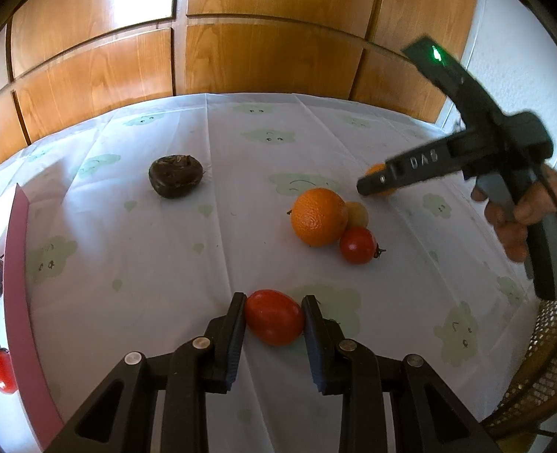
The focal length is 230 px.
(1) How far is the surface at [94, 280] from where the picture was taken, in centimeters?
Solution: 10.8 centimeters.
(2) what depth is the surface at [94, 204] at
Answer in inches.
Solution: Close to 5.9 inches.
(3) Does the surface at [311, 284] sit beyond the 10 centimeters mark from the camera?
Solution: Yes.
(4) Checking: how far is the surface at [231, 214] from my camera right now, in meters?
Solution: I'd estimate 0.166 meters.
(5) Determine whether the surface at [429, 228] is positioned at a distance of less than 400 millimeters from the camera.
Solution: Yes.
